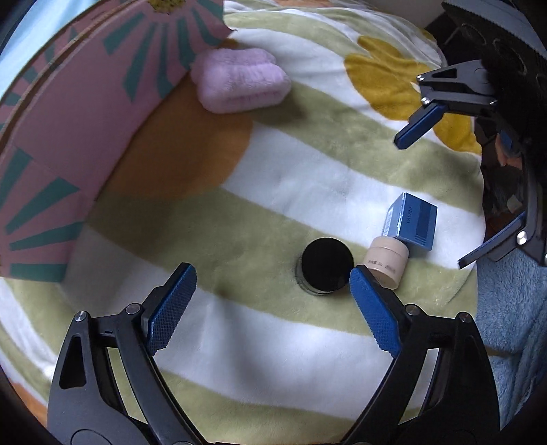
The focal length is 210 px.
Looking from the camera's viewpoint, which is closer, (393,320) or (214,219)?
(393,320)

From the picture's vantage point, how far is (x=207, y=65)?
14.5cm

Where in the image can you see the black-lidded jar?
[326, 267]

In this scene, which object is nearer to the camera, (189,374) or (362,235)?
(189,374)

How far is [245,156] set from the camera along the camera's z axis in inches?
6.62

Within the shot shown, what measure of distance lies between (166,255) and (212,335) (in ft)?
0.214

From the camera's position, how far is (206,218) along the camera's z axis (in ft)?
0.491

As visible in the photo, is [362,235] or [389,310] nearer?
[389,310]

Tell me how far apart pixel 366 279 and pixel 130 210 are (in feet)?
0.564

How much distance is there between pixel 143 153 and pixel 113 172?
3.3 cm

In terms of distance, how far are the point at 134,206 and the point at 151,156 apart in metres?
0.045

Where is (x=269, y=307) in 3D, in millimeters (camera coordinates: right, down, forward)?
(-3, 58, 137)

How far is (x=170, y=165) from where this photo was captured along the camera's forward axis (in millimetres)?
154

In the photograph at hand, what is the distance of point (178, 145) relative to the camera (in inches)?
6.24

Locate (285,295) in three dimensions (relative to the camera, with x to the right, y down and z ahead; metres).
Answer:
(0.009, 0.050, 0.142)

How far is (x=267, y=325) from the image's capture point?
0.133 m

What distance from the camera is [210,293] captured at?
0.440ft

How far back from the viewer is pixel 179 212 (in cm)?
14.7
